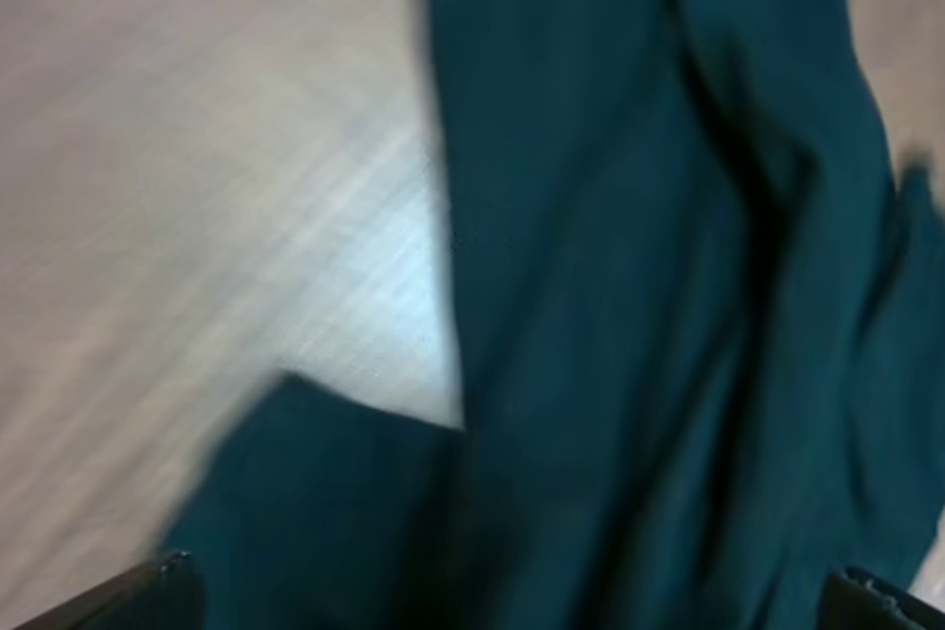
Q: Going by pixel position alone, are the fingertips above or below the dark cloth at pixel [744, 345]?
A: below
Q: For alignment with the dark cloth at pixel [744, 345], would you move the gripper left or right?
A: right
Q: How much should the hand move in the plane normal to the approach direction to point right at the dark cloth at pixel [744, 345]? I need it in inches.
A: 3.8 to the right and 1.6 down
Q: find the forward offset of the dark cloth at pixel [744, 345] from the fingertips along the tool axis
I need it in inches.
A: 6.9
